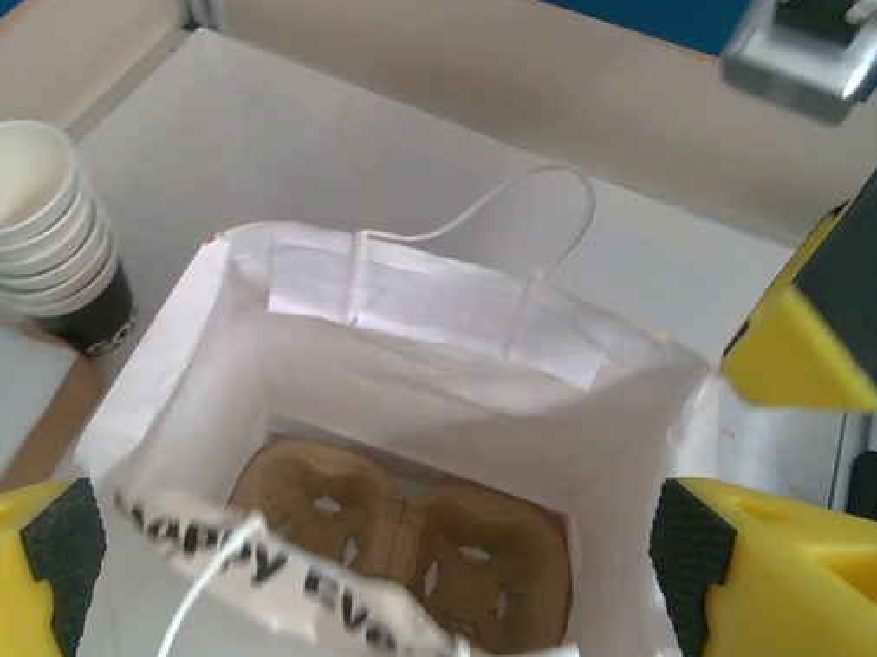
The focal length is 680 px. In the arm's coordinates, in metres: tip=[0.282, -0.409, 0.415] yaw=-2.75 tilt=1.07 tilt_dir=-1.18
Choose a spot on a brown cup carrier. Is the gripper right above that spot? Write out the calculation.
Brown cup carrier: at (404, 534)
Where the gripper would land: (374, 646)
Error right in the picture ≈ 0.020 m
Error up in the picture ≈ 0.085 m
Picture right, in the arm's axes = (cos(yaw), sin(yaw)) = (cos(-2.75), sin(-2.75)) = (-0.924, -0.382)
Picture up, in the arm's axes = (-sin(yaw), cos(yaw)) = (0.382, -0.924)
Move = error right × picture right + error up × picture up = 0.020 × (-0.924, -0.382) + 0.085 × (0.382, -0.924) = (0.014, -0.086) m
Target = tip + move = (0.282, -0.409) + (0.014, -0.086) = (0.296, -0.495) m
Distance to move = √(0.014² + (-0.086)²) = 0.087 m
Lined up (within 0.02 m)? 0.087 ≥ 0.02, so no
